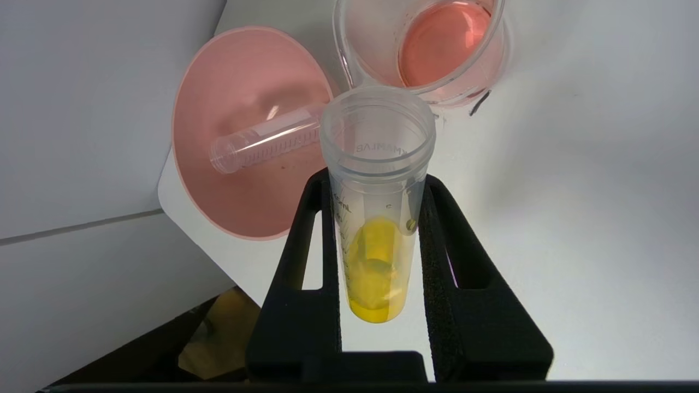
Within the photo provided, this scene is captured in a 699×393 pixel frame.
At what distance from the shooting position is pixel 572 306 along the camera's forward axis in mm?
245

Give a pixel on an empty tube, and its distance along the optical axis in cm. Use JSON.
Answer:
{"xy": [265, 147], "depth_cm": 28.9}

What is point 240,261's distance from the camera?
373 millimetres

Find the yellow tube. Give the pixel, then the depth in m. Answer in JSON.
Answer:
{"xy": [377, 201], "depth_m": 0.108}

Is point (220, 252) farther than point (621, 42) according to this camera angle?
Yes

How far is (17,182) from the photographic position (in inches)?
10.94

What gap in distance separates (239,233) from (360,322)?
0.14m

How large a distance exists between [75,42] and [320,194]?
0.26m

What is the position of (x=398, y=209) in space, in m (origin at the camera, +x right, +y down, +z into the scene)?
(0.017, 0.005, 0.111)

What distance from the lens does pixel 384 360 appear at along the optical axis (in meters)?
0.06

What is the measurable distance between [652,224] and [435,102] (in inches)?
6.26

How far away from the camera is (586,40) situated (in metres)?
0.22

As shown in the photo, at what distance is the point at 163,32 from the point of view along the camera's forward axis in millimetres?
301

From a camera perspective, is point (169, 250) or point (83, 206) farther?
point (169, 250)

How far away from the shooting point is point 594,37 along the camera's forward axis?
218mm

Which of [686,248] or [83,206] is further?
[83,206]

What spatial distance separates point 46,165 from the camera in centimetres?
28.9

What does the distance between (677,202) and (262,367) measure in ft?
0.86

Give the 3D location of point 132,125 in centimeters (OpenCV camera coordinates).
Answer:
(-20.2, -6.5, 33.2)
